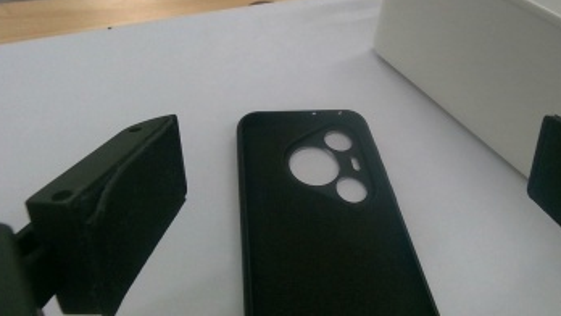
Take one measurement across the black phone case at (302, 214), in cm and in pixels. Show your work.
Physical size ≈ 8.2 cm
Endpoints: (241, 216), (400, 212)
Apparent size = √((400 - 241)² + (216 - 212)²) = 159 px
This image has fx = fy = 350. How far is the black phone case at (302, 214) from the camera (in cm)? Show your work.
Depth = focal length · physical size / apparent size = 350 · 8.2 / 159 = 18.1 cm
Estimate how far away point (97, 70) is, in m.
0.229
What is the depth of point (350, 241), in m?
0.169
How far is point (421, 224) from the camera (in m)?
0.184
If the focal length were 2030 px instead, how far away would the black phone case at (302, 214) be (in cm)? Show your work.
Depth = focal length · physical size / apparent size = 2030 · 8.2 / 159 = 104.7 cm
